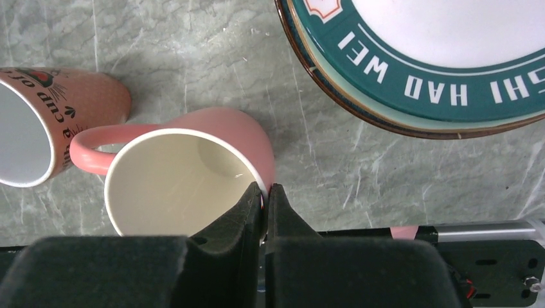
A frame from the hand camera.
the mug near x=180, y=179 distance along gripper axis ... 25 mm
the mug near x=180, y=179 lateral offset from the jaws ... left by 60 mm
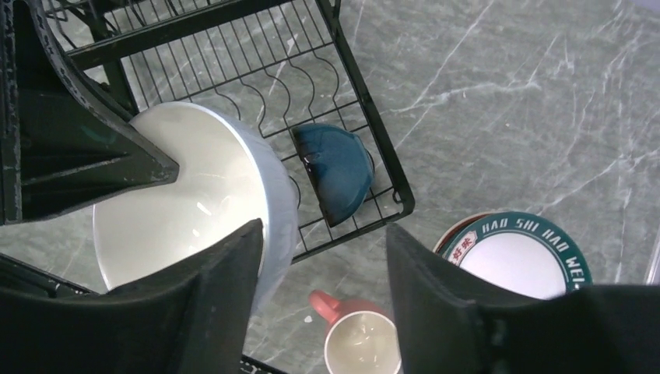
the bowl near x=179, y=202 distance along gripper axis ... 44 mm
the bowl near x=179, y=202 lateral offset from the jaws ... left by 92 mm
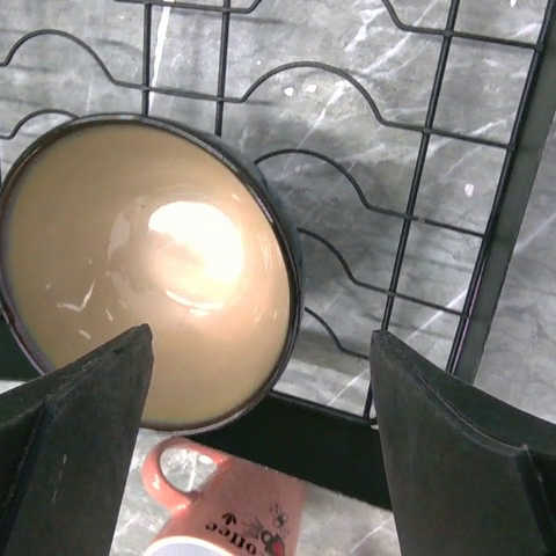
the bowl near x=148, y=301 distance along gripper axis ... 57 mm
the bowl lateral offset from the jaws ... left by 53 mm
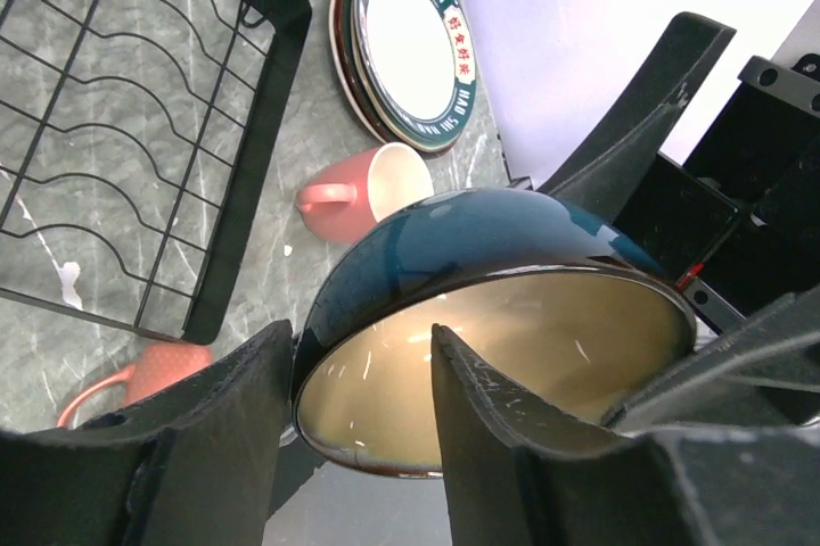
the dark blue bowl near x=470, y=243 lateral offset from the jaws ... right by 27 mm
